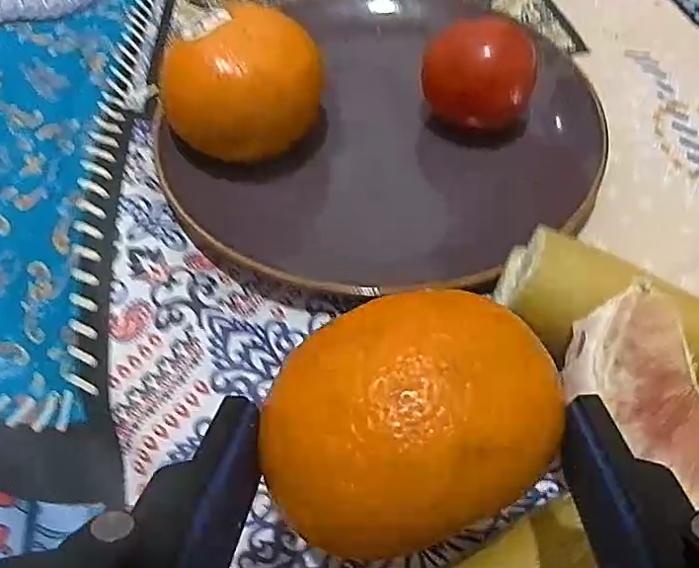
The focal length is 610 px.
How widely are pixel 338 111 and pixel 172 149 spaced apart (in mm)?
77

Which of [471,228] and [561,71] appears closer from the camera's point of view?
[471,228]

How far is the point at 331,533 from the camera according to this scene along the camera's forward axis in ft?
0.337

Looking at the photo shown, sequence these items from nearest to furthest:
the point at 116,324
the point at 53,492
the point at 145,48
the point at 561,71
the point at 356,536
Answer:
the point at 356,536 → the point at 53,492 → the point at 116,324 → the point at 561,71 → the point at 145,48

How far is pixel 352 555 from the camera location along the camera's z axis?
107 mm

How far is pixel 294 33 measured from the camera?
230 mm

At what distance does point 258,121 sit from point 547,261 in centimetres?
12.1

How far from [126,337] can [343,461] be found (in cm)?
12.6

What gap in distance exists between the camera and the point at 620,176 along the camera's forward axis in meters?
0.251

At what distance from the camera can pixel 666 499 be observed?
76 mm

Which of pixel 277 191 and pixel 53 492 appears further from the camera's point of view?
pixel 277 191

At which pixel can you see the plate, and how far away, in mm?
[375,228], 231 mm

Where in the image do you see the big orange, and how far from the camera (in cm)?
[412,423], 9.7 cm

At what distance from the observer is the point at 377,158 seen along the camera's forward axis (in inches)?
9.97

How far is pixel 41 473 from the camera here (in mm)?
179

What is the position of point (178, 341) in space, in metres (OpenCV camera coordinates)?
(-0.058, 0.019, 0.199)

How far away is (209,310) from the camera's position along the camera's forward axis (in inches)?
8.10

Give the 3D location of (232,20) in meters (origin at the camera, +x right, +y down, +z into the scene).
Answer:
(-0.048, -0.102, 0.220)

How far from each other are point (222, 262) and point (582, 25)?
25.9 cm
